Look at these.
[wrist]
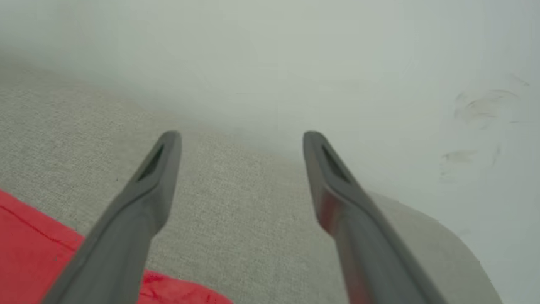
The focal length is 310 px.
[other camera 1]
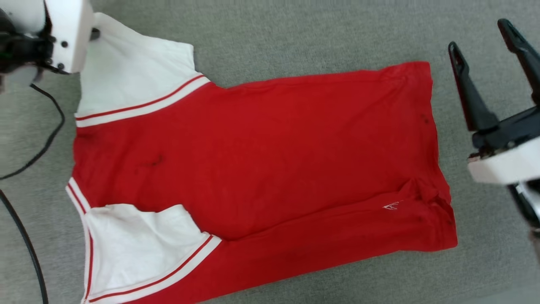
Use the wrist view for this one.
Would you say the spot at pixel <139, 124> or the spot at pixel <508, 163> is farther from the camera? spot at pixel <508, 163>
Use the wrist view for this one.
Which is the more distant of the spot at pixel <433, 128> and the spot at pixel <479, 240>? spot at pixel <479, 240>
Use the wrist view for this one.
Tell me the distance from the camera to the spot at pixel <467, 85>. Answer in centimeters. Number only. 47.0
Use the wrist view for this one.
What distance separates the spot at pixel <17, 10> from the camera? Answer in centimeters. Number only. 48.9
